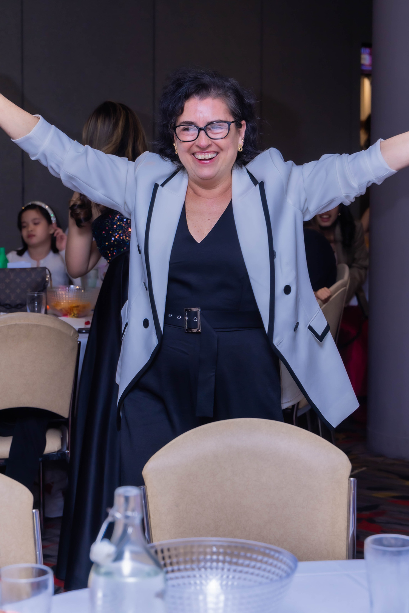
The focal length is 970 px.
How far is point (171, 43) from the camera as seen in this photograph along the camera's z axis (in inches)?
283

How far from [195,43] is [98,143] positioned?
430cm

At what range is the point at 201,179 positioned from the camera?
8.34 feet

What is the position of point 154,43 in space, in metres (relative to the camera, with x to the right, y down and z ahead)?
(-0.37, -1.95, 7.07)

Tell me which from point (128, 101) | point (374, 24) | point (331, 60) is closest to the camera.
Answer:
point (374, 24)

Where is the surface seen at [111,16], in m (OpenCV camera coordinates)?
(-0.66, -2.06, 6.77)

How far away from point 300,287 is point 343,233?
3.64 metres

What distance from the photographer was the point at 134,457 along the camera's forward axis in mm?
2630

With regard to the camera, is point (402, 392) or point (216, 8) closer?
point (402, 392)

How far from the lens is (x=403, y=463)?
4999 millimetres

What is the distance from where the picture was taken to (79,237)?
11.3ft

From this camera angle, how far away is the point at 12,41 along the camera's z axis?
621cm

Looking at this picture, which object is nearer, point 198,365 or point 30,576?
point 30,576

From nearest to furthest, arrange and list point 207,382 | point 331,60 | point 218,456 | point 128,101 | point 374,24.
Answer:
point 218,456 → point 207,382 → point 374,24 → point 128,101 → point 331,60

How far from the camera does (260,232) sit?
8.23ft

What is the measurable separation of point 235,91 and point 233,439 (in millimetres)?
976

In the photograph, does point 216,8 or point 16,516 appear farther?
point 216,8

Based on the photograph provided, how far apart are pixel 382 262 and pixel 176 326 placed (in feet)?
8.72

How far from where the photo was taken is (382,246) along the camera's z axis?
16.5ft

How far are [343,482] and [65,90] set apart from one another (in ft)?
16.5

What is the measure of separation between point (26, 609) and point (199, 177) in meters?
1.43

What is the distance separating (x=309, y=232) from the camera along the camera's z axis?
522 cm

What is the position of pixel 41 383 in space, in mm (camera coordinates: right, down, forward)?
(-610, 287, 3625)
